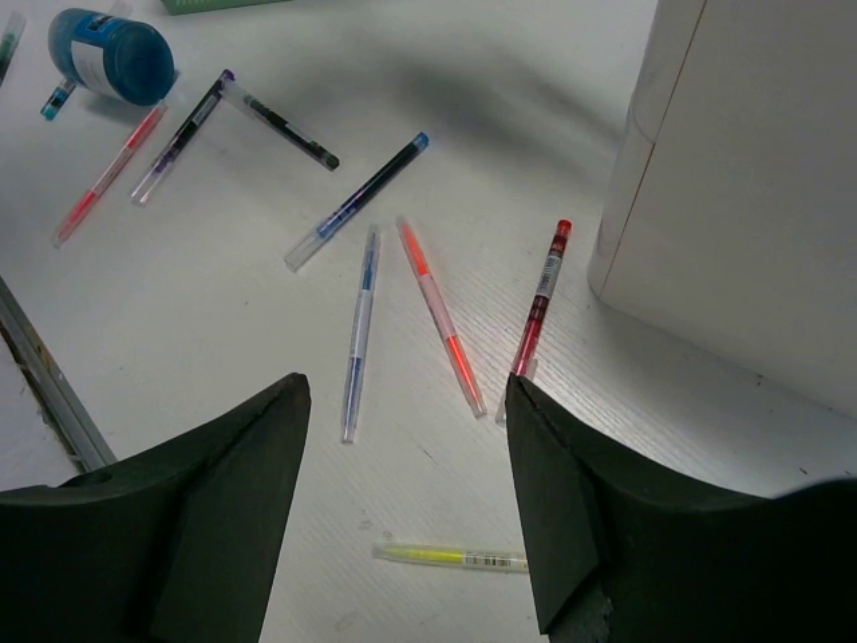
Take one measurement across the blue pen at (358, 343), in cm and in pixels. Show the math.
Actual size ≈ 15.6 cm
Opposite edges: (346, 443), (374, 225)
Size in pixels = sqrt((374 - 346)^2 + (443 - 225)^2) = 220 px
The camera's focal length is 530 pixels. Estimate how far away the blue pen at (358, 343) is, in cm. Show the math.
Distance from the camera = focal length * actual size / size in pixels = 530 * 15.6 / 220 = 37.6 cm
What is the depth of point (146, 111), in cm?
46.2
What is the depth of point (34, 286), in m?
0.42
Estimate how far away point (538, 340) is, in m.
0.33
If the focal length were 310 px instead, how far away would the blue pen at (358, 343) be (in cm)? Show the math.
Distance from the camera = focal length * actual size / size in pixels = 310 * 15.6 / 220 = 22.0 cm
